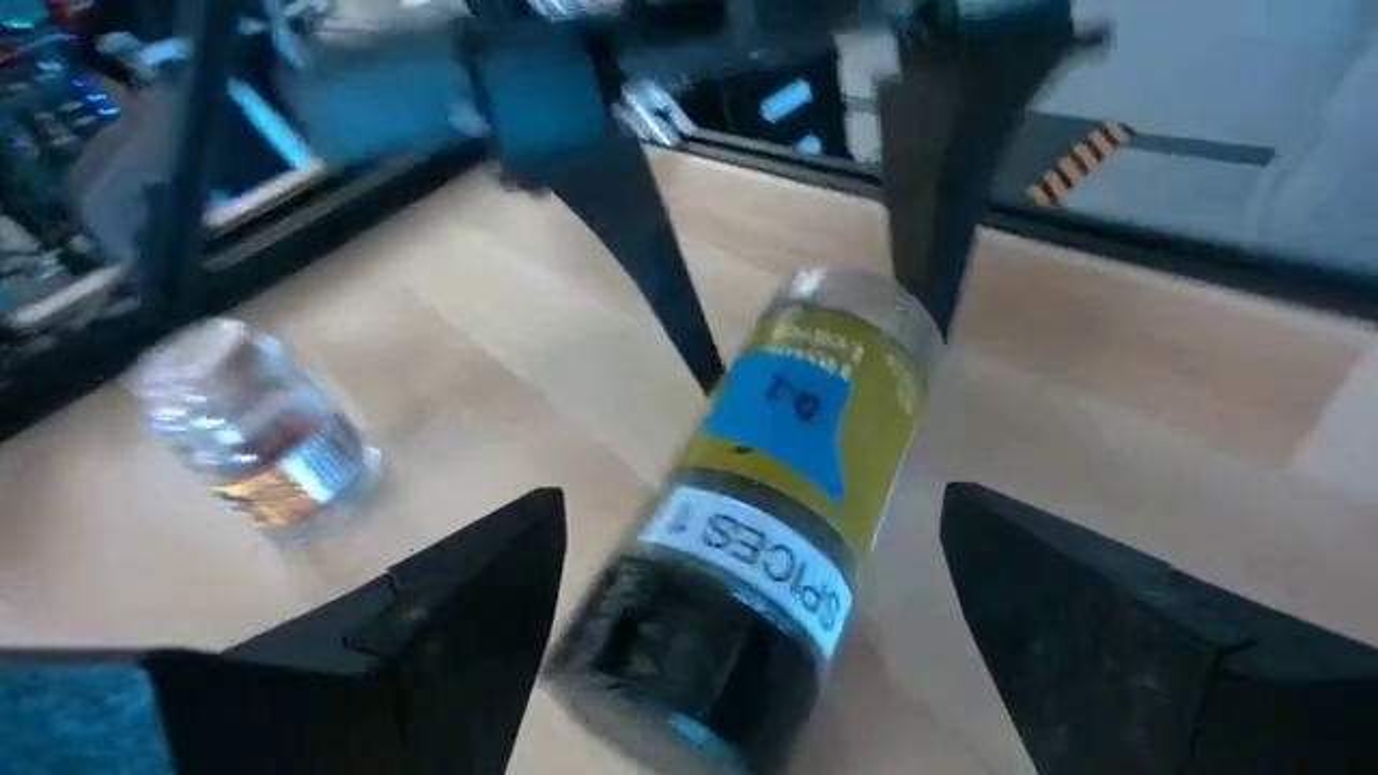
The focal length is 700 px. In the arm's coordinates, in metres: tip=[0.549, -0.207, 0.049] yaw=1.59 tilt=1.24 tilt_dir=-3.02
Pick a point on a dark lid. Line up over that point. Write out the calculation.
Dark lid: pixel (679, 659)
Spot straight below the gripper: (767, 539)
Gap right in the picture ≈ -0.015 m
Gap up in the picture ≈ -0.018 m
Picture right, in the arm's axes = (cos(yaw), sin(yaw)) = (cos(1.59), sin(1.59)) = (-0.019, 1.000)
Picture up, in the arm's axes = (-sin(yaw), cos(yaw)) = (-1.000, -0.019)
Move = gap right × picture right + gap up × picture up = -0.015 × (-0.019, 1.000) + (-0.018) × (-1.000, -0.019) = (0.018, -0.015) m
Target = tip + move = (0.549, -0.207) + (0.018, -0.015) = (0.567, -0.222) m
Distance to move = √(0.018² + (-0.015)²) = 0.023 m
Lined up to begin with (within 0.02 m)? 0.023 ≥ 0.02, so no
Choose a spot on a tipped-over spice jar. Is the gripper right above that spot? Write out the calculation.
Tipped-over spice jar: pixel (758, 494)
Spot straight below the gripper: (767, 539)
Gap right in the picture ≈ 0.000 m
Gap up in the picture ≈ 0.009 m
Picture right, in the arm's axes = (cos(yaw), sin(yaw)) = (cos(1.59), sin(1.59)) = (-0.019, 1.000)
Picture up, in the arm's axes = (-sin(yaw), cos(yaw)) = (-1.000, -0.019)
Move = gap right × picture right + gap up × picture up = 0.000 × (-0.019, 1.000) + 0.009 × (-1.000, -0.019) = (-0.009, 0.000) m
Target = tip + move = (0.549, -0.207) + (-0.009, 0.000) = (0.540, -0.207) m
Distance to move = √((-0.009)² + 0.000²) = 0.009 m
Lined up (within 0.02 m)? 0.009 < 0.02, so yes
